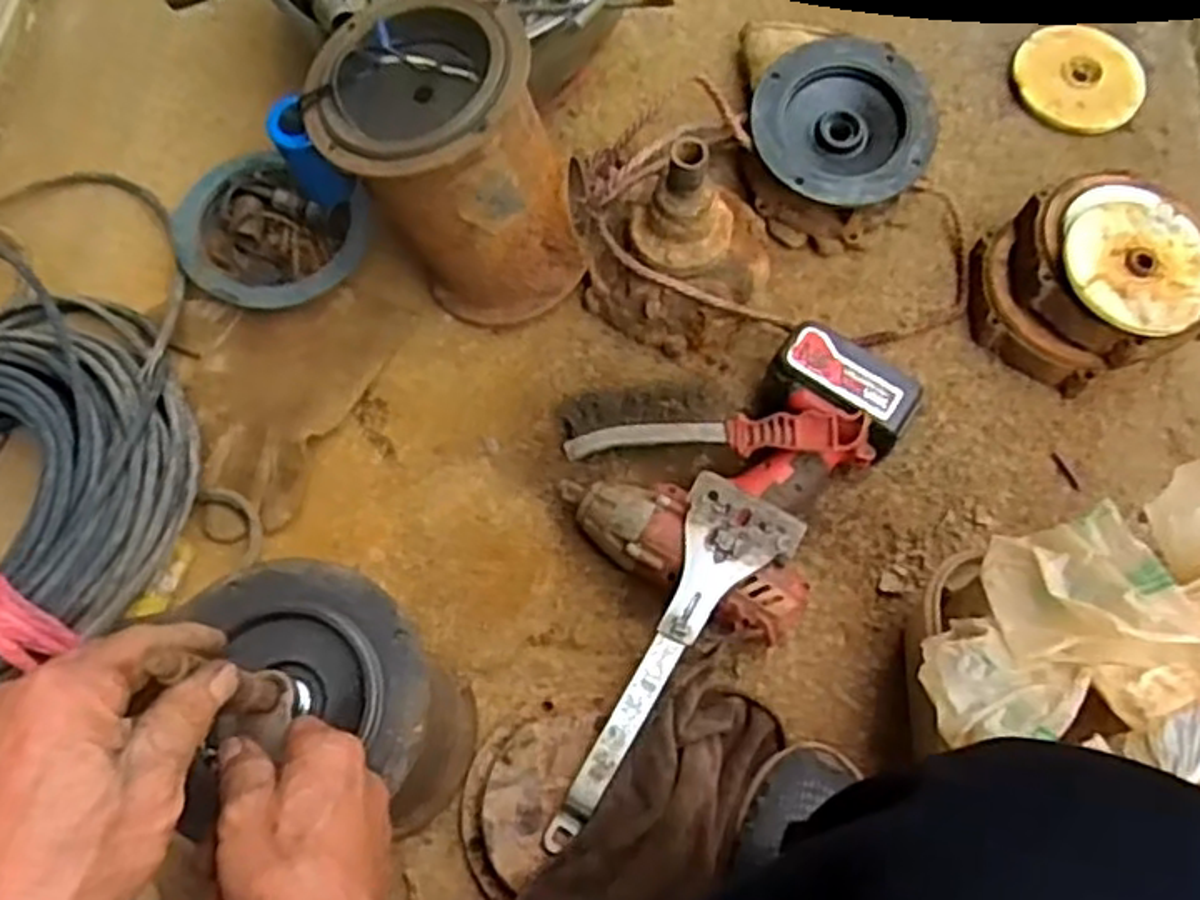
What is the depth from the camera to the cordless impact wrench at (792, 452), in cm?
73.7
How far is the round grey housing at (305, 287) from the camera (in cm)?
82.5
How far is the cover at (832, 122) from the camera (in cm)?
81.7
